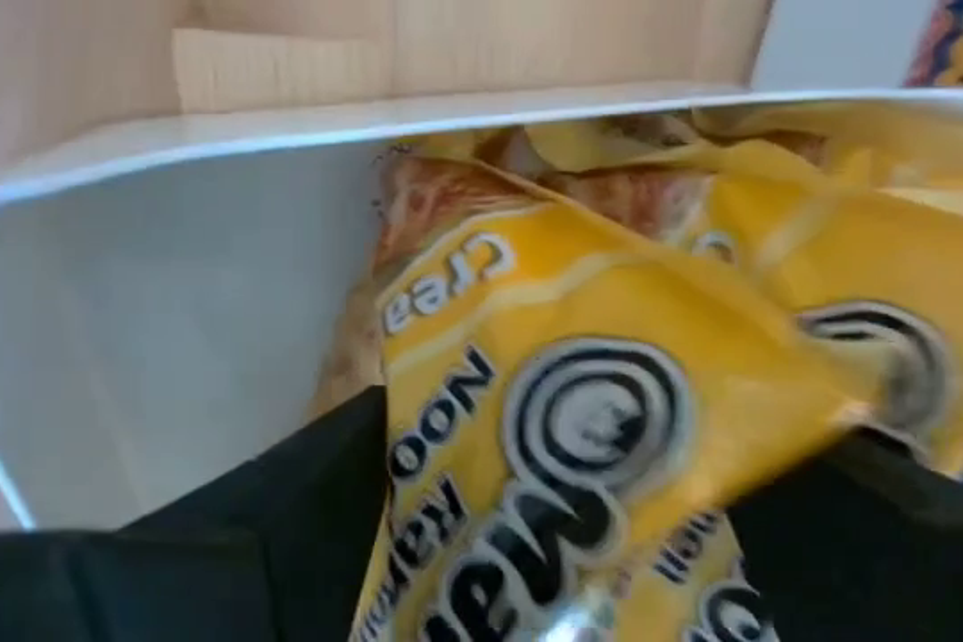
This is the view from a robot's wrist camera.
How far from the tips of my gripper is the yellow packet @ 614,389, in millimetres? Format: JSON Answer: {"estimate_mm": 37}
